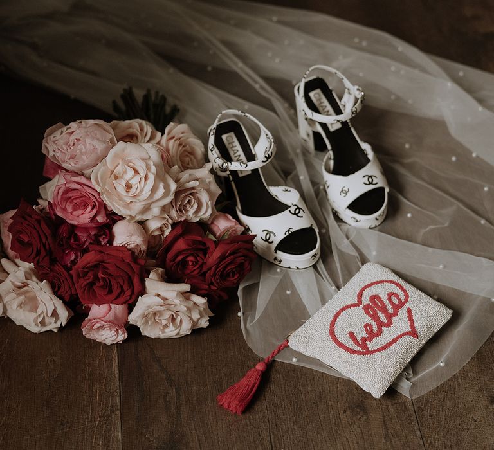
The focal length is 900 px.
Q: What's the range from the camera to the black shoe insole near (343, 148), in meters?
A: 1.22 meters
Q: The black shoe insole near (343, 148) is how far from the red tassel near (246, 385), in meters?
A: 0.36 meters
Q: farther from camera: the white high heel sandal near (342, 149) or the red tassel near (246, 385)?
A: the white high heel sandal
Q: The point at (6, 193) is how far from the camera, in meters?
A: 1.25 meters
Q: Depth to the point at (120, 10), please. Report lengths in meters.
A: 1.45 meters
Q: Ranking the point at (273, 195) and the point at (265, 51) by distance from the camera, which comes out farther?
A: the point at (265, 51)
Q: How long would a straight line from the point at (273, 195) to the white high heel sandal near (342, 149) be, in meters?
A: 0.12 meters
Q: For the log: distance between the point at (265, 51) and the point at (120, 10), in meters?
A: 0.25 meters
